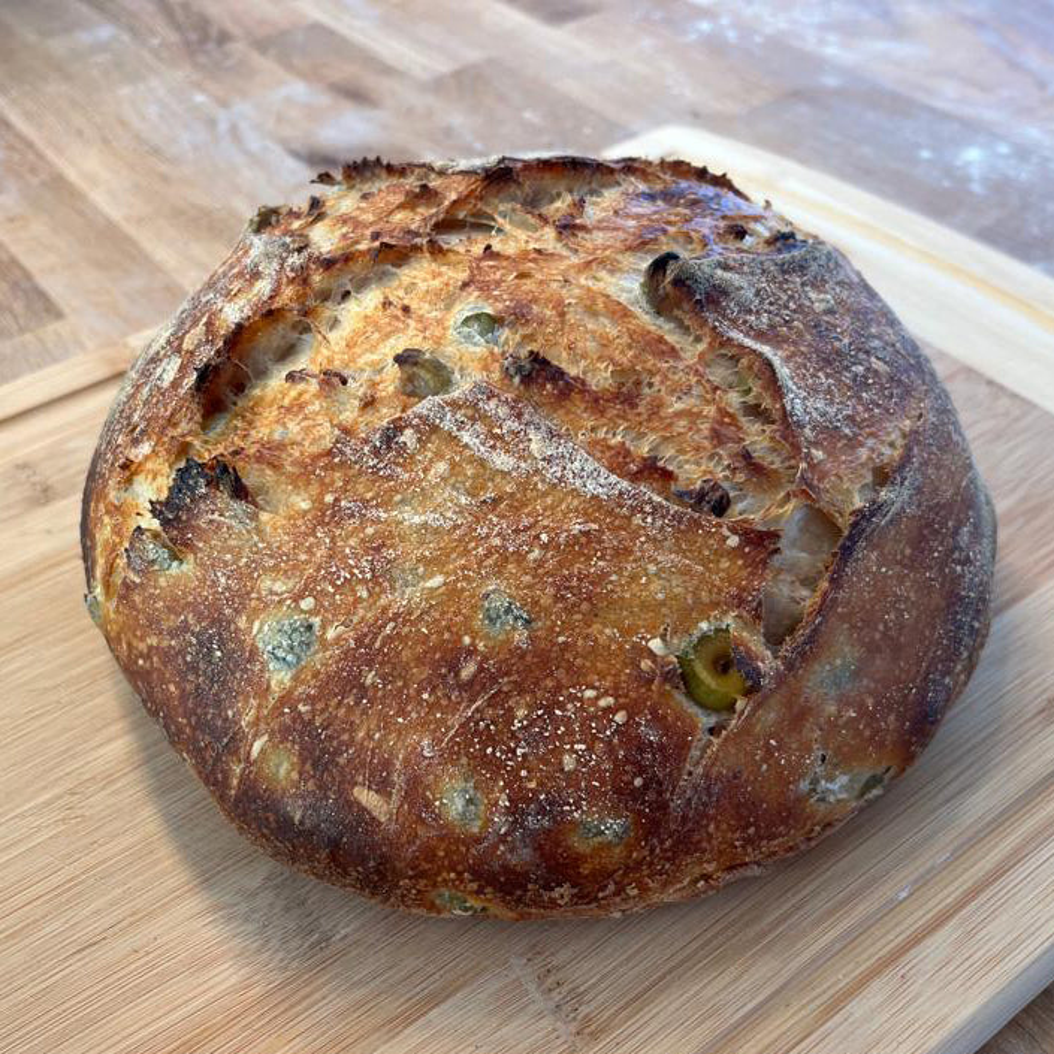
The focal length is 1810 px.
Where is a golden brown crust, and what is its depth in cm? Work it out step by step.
Location: (538, 531)
Edges: (82, 516), (987, 553)
Apparent size = sqrt((987 - 82)**2 + (553 - 516)**2) = 906 px
Actual size ~ 22.1 cm
Distance from the camera = focal length * actual size / apparent size = 1810 * 22.1 / 906 = 44.2 cm
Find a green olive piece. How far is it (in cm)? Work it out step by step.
Location: (712, 672)
Edges: (703, 634), (721, 709)
Apparent size = sqrt((721 - 703)**2 + (709 - 634)**2) = 77 px
Actual size ~ 1.8 cm
Distance from the camera = focal length * actual size / apparent size = 1810 * 1.8 / 77 = 42.3 cm
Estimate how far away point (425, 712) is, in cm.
42.4
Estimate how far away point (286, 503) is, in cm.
44.6
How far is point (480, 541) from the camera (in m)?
0.43
